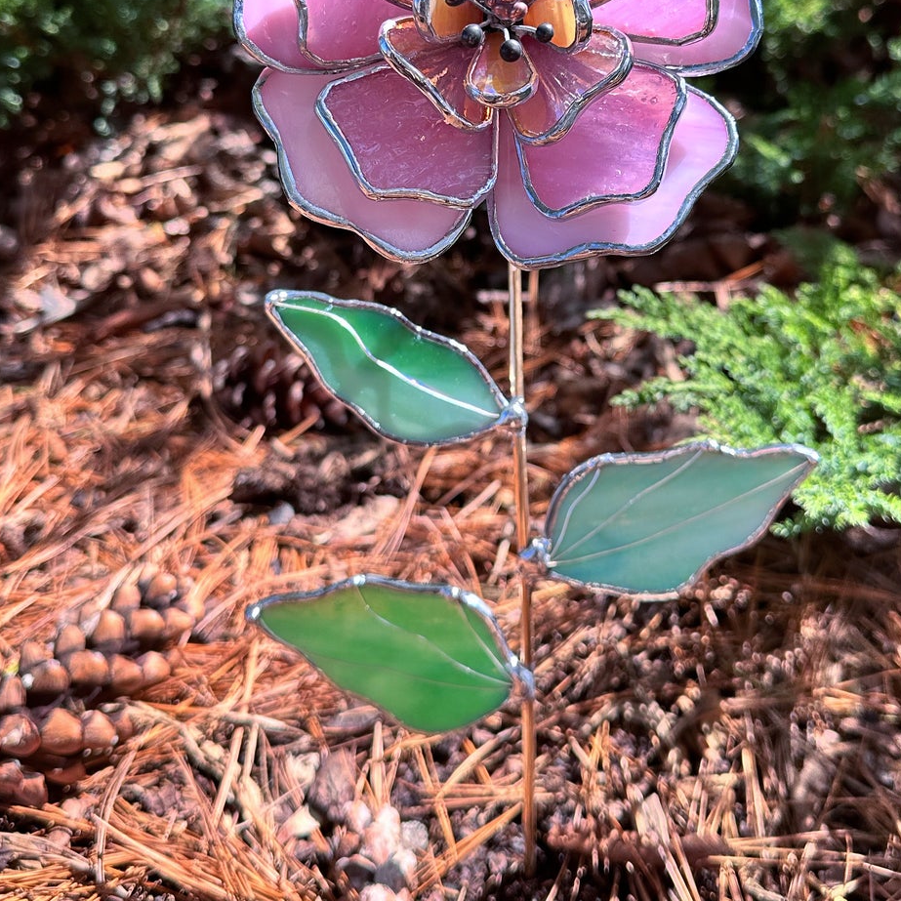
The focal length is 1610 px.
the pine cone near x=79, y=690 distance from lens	51.4 centimetres
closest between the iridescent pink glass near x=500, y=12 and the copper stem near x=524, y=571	the iridescent pink glass
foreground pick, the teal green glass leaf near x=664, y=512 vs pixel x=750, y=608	the teal green glass leaf near x=664, y=512
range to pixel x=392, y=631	44.9 centimetres
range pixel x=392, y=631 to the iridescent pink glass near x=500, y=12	17.4 centimetres
